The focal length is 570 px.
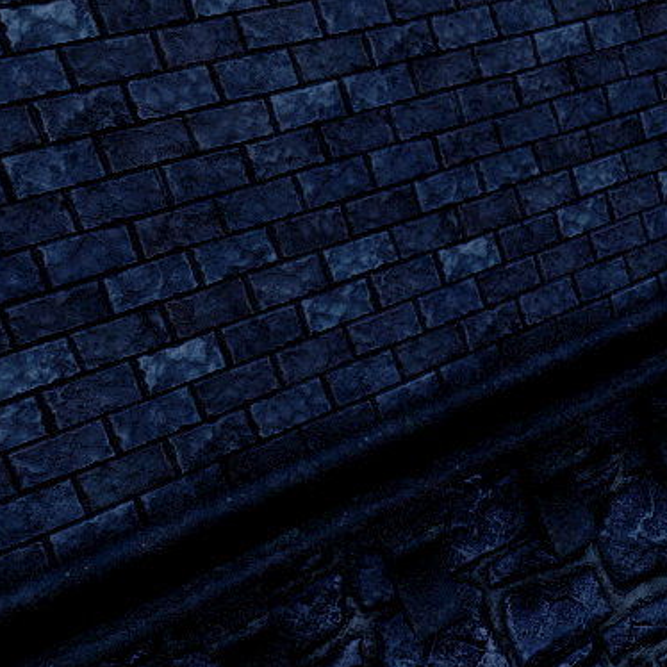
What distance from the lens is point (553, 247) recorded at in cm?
303

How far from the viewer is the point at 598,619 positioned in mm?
3731

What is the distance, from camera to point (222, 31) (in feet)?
8.53

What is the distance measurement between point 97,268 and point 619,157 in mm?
2802

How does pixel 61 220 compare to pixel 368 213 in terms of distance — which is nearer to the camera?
pixel 61 220

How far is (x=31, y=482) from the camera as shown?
2455 millimetres

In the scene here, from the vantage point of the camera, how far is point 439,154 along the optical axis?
286cm

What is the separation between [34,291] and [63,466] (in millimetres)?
731

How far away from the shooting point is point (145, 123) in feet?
8.30

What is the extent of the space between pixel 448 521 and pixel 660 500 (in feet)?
5.39

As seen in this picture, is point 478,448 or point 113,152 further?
point 478,448

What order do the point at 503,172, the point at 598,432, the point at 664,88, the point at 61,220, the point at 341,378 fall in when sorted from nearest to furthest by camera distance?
the point at 61,220
the point at 341,378
the point at 503,172
the point at 664,88
the point at 598,432

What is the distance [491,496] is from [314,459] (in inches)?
56.3

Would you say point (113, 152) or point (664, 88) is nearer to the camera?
point (113, 152)

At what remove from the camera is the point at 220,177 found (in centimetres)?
261

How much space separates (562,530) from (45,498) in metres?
2.84

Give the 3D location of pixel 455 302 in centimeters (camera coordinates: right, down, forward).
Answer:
(64, -16, 290)

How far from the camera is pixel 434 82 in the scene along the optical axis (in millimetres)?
2847

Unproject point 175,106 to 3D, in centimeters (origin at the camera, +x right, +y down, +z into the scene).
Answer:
(-68, -100, 256)

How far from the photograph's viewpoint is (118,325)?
2.52 meters

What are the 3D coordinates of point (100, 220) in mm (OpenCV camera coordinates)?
(-971, -481, 2499)

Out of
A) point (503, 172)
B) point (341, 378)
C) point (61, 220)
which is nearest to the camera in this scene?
point (61, 220)

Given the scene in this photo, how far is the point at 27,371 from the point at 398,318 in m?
1.63
